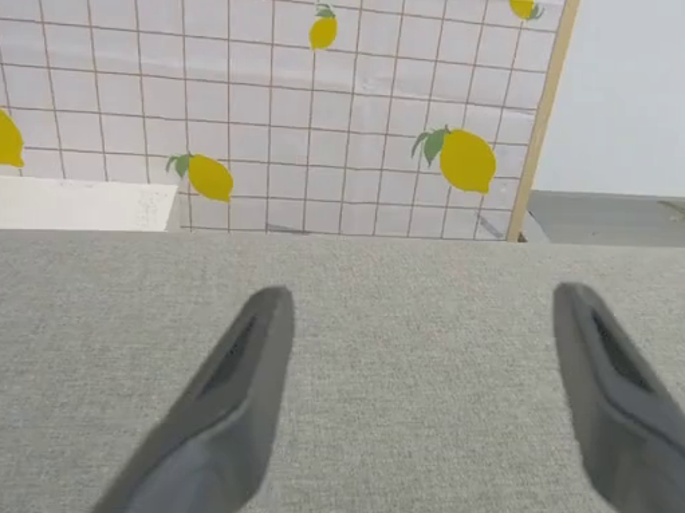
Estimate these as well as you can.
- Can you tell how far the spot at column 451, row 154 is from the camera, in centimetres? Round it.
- The camera is 88 cm from the spot at column 451, row 154.
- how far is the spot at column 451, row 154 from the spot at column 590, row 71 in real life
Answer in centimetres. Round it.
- Straight line: 34 cm.
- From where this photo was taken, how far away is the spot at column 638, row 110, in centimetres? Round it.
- Close to 108 cm.
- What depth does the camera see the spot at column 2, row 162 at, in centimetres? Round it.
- The depth is 84 cm.
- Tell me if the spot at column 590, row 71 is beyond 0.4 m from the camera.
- yes
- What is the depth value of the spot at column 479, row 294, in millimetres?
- 333 mm, roughly.
